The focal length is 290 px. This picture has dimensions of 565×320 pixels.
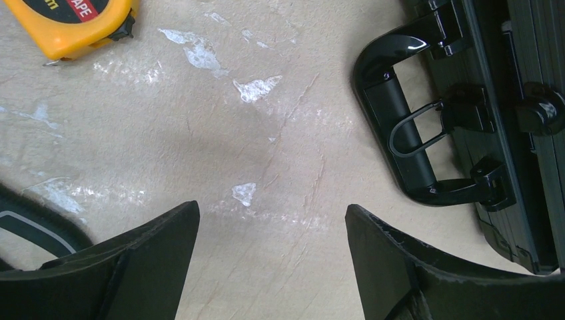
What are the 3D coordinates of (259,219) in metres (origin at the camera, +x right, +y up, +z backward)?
(-0.019, -0.042, -0.209)

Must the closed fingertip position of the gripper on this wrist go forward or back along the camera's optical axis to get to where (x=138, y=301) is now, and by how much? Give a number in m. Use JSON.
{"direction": "back", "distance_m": 0.062}

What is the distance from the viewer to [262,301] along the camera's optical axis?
0.747ft

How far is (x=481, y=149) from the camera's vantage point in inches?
8.04

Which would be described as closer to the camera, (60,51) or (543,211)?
(60,51)

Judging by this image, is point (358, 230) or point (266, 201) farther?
point (266, 201)

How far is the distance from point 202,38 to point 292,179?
0.108 meters

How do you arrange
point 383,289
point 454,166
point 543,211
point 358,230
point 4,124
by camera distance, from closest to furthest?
1. point 383,289
2. point 358,230
3. point 4,124
4. point 543,211
5. point 454,166

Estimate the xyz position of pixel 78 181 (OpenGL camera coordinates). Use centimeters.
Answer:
(-12.4, -1.2, -16.9)

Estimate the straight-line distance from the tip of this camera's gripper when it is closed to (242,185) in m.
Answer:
0.056

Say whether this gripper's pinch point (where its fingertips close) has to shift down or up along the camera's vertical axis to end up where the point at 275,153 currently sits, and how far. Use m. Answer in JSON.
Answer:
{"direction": "up", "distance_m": 0.030}

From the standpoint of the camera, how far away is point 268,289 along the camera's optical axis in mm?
226

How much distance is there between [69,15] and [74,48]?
0.014 meters

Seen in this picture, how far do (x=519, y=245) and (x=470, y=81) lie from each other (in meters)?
0.147

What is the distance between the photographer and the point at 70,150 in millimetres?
164

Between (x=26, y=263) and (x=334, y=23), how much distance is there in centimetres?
24.3

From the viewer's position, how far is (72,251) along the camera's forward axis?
16.8 centimetres

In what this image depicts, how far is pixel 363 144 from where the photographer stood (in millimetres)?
217

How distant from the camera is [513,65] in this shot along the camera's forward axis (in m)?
0.155

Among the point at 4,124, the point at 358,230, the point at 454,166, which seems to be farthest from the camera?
the point at 454,166

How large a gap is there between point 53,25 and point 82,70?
0.091ft

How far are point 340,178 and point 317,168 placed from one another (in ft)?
0.069

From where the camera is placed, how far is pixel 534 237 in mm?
216

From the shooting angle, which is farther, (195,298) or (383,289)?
(195,298)

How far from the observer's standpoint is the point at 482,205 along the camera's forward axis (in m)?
0.211

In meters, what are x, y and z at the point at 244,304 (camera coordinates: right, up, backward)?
(-0.032, -0.112, -0.224)

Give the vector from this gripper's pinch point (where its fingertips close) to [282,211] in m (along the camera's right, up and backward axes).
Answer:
(0.005, -0.013, -0.064)
